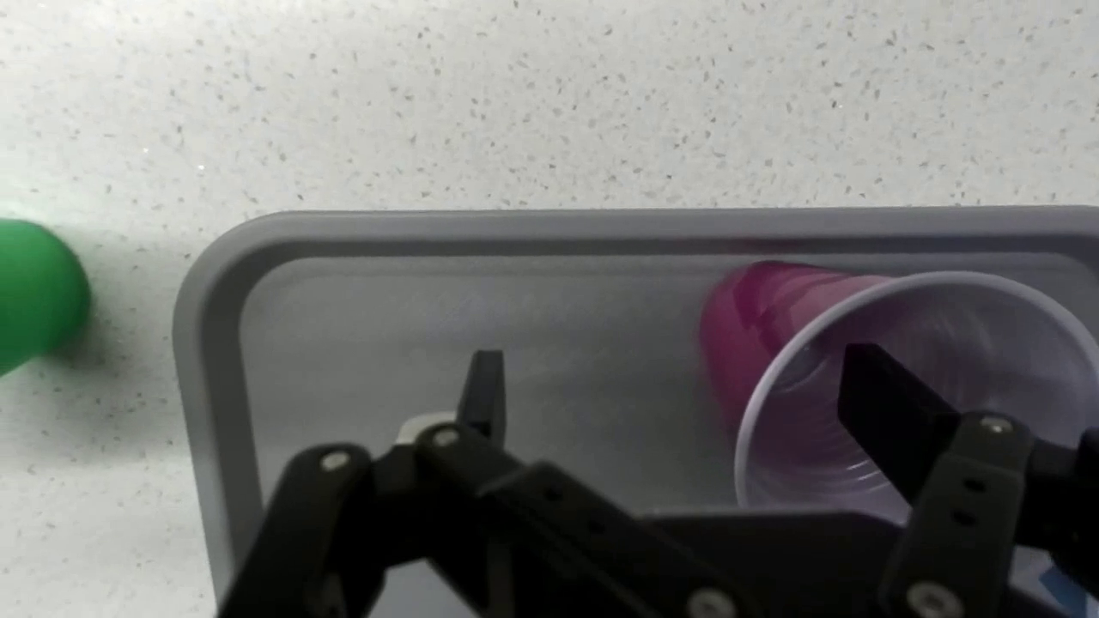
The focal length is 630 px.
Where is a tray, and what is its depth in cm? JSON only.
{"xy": [341, 305], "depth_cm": 26.7}
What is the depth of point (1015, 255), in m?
0.261
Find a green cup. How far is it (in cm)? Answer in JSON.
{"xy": [44, 281], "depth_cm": 24.3}
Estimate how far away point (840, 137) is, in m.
0.252
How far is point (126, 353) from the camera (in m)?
0.274
